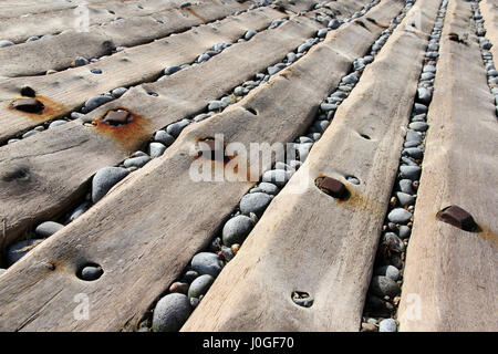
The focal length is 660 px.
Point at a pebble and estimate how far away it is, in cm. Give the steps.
Location: (170, 313)
Endpoints: (154, 331), (186, 297)
Span in the image = sqrt((186 - 154)^2 + (331 - 297)^2) = 47 px
Physical span: about 5.5 cm
Distance from the camera = focal length * physical span / span in the image = 660 * 5.5 / 47 = 77.2 cm
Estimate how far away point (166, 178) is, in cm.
96.4
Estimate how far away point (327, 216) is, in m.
0.922
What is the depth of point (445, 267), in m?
0.856
